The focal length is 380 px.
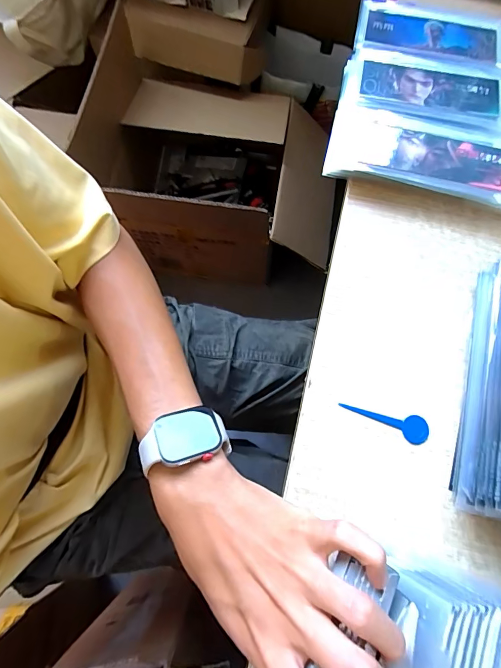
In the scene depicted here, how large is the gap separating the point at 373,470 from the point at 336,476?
3.1cm

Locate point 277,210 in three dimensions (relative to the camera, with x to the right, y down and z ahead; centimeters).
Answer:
(6.6, -29.3, 89.7)

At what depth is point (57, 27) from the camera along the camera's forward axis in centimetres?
104.4

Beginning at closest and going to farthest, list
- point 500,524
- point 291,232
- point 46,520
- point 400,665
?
1. point 400,665
2. point 500,524
3. point 46,520
4. point 291,232

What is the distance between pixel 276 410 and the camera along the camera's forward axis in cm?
52.2

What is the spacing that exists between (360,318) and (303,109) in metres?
0.915

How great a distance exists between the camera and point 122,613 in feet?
2.336

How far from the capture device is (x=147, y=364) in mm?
291

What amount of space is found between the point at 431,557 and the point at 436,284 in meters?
0.222

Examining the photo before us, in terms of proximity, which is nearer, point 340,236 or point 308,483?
point 308,483

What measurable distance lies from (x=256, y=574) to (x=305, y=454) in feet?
0.343

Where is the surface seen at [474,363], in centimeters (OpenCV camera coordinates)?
(18.0, 2.3, 29.8)

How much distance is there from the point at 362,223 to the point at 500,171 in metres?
0.130

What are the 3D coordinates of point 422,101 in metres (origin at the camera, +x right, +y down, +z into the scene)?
(0.167, -0.226, 0.358)

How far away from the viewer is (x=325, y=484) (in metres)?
0.303

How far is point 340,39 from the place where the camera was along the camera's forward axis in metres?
0.961

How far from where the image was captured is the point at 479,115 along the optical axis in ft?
1.144

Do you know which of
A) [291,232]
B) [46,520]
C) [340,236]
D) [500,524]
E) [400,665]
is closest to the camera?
[400,665]

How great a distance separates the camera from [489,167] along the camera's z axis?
33.4cm

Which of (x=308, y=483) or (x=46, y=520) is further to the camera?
(x=46, y=520)

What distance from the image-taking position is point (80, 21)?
103.2 centimetres

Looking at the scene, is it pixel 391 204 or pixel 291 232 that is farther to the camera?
pixel 291 232

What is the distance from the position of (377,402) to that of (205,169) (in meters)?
1.064
